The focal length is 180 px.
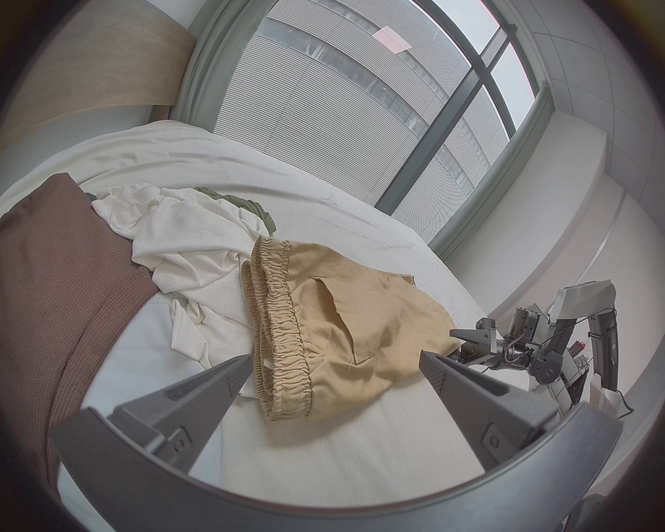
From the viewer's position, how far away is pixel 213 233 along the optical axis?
174mm

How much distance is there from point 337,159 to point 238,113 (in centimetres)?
68.6

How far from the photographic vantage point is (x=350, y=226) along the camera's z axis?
0.588m

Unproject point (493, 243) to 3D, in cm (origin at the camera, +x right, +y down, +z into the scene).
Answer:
(164.7, -23.6, 143.2)

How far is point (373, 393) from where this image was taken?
0.175 meters

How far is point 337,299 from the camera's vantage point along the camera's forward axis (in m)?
0.199

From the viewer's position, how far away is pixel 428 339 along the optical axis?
0.283 meters

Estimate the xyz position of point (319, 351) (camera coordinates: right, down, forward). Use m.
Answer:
(-0.011, 0.073, 0.145)

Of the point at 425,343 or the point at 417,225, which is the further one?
the point at 417,225

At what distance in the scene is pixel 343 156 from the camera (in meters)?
1.097

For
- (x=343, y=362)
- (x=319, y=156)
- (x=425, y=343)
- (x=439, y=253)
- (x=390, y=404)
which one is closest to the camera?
(x=343, y=362)

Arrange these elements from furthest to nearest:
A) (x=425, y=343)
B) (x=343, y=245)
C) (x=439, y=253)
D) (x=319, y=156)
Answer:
(x=439, y=253) → (x=319, y=156) → (x=343, y=245) → (x=425, y=343)

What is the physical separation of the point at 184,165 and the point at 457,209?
6.670 feet

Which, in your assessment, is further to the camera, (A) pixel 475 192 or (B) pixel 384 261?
(A) pixel 475 192

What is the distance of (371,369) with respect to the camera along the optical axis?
0.579 ft

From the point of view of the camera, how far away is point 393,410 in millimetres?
184

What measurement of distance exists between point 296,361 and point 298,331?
1.03 inches

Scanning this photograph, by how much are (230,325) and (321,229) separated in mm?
348

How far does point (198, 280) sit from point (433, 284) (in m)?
0.712

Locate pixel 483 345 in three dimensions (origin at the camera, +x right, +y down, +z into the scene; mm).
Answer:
(266, 139, 240)

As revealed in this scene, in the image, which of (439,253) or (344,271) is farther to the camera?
(439,253)

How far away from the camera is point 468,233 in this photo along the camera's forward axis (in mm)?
1588

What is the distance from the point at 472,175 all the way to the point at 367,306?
6.118ft
